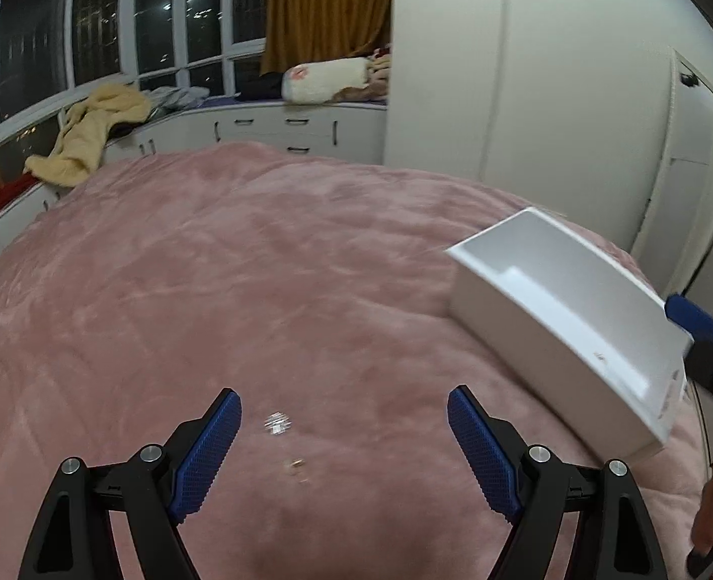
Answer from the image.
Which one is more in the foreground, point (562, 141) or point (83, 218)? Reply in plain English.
Point (83, 218) is nearer the lens.
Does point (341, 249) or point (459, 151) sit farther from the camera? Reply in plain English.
Looks like point (459, 151).
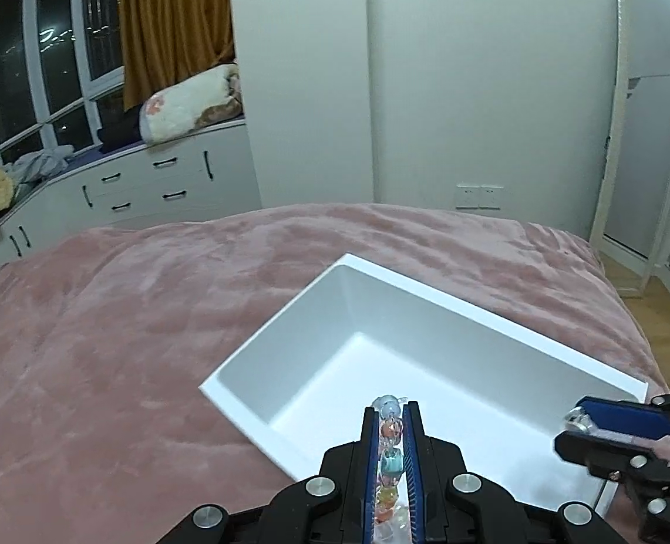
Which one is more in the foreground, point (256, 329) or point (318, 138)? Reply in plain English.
Point (256, 329) is nearer the lens.
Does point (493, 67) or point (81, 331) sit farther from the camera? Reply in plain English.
Looks like point (493, 67).
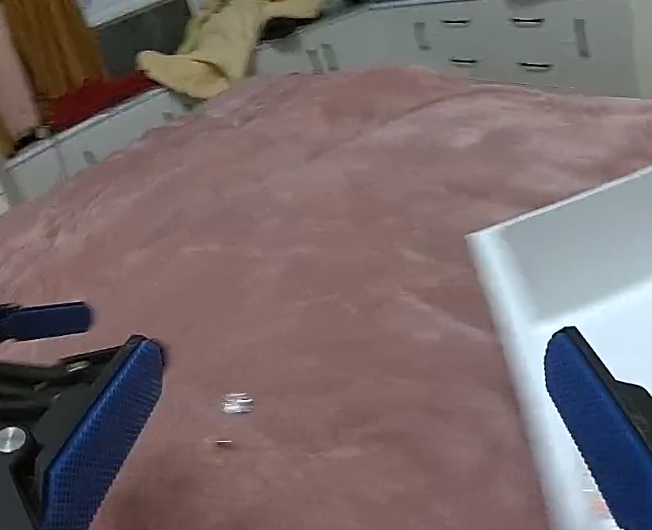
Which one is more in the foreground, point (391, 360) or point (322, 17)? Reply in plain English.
Point (391, 360) is nearer the lens.
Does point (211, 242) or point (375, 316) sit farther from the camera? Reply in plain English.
Looks like point (211, 242).
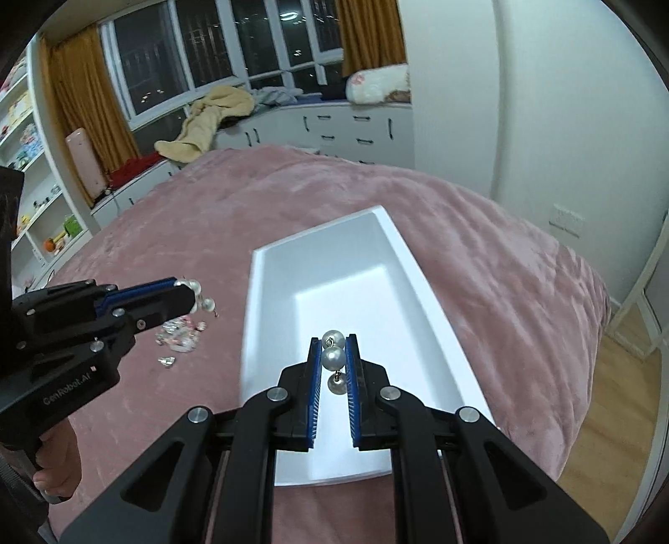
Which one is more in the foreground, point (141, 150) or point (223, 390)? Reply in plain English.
Point (223, 390) is nearer the lens.
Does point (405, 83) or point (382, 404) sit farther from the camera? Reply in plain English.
Looks like point (405, 83).
